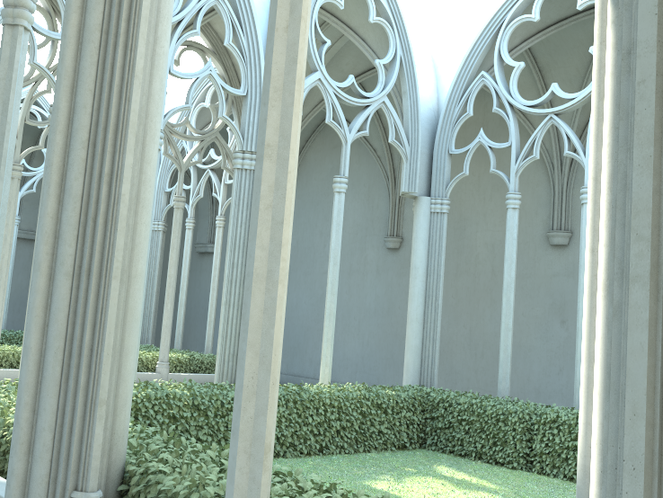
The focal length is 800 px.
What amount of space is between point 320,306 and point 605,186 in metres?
19.7

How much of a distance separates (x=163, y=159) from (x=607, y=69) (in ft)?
62.4

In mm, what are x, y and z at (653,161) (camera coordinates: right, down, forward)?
(727, -199, 1824)

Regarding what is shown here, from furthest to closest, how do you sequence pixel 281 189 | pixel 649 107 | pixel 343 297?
pixel 343 297, pixel 281 189, pixel 649 107

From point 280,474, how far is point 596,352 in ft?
9.86

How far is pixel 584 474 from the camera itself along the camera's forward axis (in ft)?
7.11

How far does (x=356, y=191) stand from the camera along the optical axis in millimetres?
21246

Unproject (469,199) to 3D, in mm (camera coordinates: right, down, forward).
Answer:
(3174, -1153, 18475)

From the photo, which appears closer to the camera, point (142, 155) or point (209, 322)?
point (142, 155)

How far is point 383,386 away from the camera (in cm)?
1195

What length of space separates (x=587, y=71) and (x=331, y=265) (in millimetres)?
6977

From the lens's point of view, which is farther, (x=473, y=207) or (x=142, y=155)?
(x=473, y=207)

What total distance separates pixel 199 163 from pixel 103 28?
38.5 ft

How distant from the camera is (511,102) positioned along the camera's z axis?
41.9 ft

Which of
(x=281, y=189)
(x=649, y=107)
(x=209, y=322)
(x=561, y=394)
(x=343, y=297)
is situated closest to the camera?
(x=649, y=107)

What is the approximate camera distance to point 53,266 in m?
4.36

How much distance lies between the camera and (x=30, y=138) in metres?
25.5

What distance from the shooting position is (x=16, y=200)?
44.1ft

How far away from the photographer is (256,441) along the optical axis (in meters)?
3.21

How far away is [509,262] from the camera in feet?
40.9

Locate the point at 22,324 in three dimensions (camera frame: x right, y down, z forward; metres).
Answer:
(-10.25, 2.52, 26.17)

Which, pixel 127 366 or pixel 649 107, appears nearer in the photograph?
pixel 649 107

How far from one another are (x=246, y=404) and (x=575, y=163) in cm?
1458
